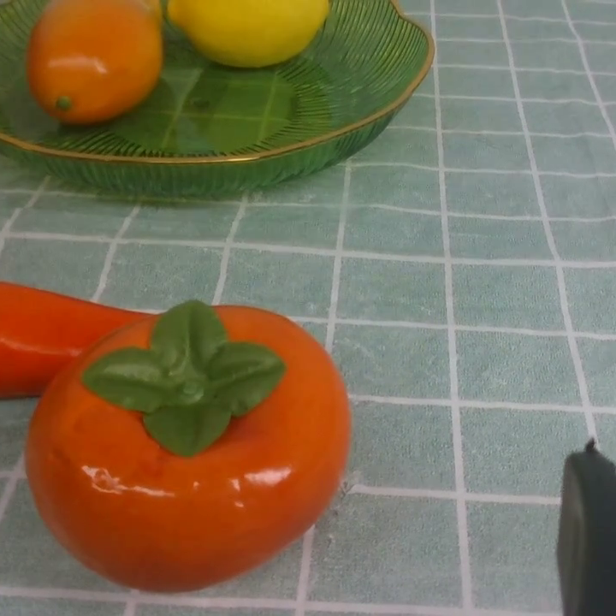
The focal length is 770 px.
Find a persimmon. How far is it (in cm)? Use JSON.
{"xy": [188, 435], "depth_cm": 19.5}
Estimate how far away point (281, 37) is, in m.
0.441
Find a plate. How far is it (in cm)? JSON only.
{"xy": [233, 129], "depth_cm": 41.5}
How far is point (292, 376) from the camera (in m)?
0.218
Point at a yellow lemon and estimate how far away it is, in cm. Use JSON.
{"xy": [249, 32], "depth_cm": 43.4}
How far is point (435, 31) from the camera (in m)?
0.519
